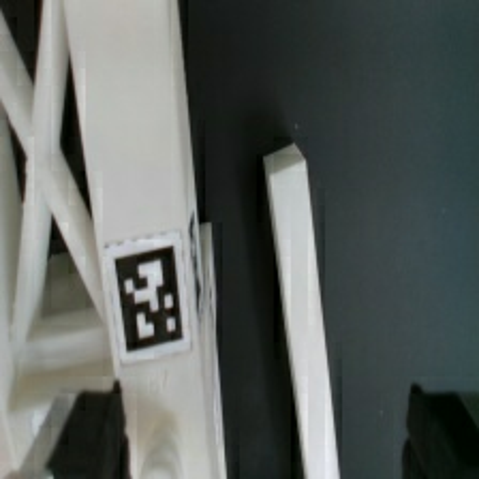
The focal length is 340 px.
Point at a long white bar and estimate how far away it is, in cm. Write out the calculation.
Pixel: (287, 170)
Endpoints: (285, 315), (322, 311)
Apparent span = √((322 - 285)² + (315 - 311)²) = 37 px
Real span ≈ 2.1 cm
Depth = focal length × real span / apparent span = 340 × 2.1 / 37 = 19.3 cm
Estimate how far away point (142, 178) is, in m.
0.11
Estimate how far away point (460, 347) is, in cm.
23.9
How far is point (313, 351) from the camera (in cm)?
19.9
